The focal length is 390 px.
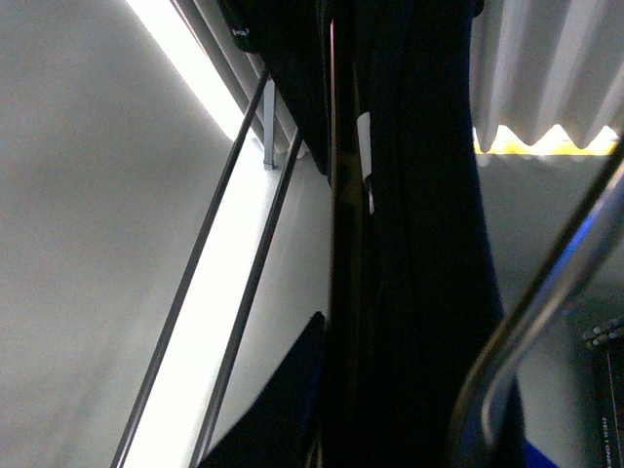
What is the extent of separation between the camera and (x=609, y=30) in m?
0.90

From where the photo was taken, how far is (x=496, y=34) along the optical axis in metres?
0.94

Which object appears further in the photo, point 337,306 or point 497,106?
point 497,106

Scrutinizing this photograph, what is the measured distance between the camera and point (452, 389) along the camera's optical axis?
68 millimetres

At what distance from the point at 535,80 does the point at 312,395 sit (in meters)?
1.25

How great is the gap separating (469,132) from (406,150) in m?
0.02

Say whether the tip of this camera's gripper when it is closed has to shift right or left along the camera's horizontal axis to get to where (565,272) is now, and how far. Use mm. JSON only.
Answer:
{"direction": "right", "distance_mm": 26}

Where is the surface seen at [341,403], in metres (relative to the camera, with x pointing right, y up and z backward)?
(0.006, -0.035, -0.082)

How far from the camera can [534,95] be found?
3.582 ft

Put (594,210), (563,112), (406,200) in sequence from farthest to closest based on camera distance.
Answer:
(563,112)
(406,200)
(594,210)

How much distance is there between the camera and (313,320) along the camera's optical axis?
8.9 cm

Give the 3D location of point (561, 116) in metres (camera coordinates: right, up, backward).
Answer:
(0.765, 0.377, -1.181)

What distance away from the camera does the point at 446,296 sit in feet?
0.25

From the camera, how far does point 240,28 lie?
2.274 feet

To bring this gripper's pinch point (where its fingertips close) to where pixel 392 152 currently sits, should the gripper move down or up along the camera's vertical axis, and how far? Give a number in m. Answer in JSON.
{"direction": "up", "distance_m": 0.039}

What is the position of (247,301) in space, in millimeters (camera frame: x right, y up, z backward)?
(-135, -130, -818)

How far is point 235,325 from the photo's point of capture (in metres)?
0.80

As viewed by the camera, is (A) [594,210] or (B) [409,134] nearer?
(A) [594,210]

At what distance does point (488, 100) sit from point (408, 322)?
1235 millimetres

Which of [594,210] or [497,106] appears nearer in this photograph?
[594,210]

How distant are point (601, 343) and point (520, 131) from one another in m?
0.68

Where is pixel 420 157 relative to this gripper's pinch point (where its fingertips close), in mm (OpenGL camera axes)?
(15, 37, 12)

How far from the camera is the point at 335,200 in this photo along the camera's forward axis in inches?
4.09

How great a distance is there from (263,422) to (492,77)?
120.1 centimetres

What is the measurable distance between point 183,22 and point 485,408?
1.37 metres

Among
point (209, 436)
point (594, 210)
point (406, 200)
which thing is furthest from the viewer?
point (209, 436)

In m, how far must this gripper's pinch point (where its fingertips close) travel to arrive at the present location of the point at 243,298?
0.74
